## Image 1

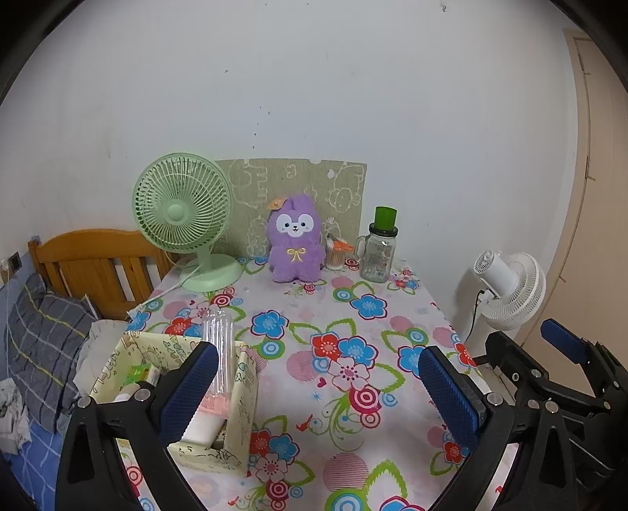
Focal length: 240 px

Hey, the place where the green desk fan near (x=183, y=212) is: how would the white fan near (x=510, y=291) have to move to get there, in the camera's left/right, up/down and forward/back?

88.8 cm left, 17.1 cm up, 21.0 cm back

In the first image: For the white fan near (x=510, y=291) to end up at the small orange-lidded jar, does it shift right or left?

Left

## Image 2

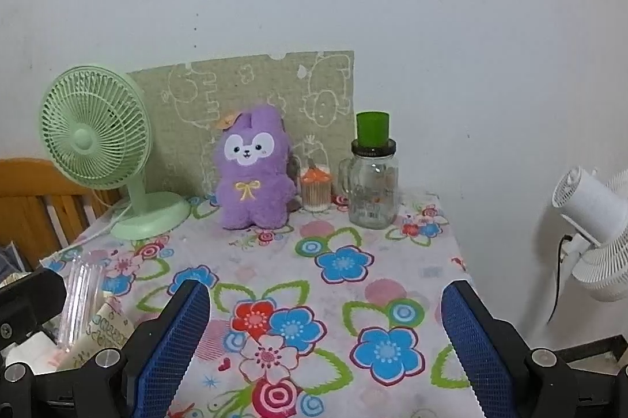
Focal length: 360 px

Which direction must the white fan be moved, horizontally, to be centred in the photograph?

Left

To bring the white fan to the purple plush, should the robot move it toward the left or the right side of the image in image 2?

Left

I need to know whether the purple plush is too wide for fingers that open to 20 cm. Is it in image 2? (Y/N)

N

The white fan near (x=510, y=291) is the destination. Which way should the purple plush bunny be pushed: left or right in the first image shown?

Right

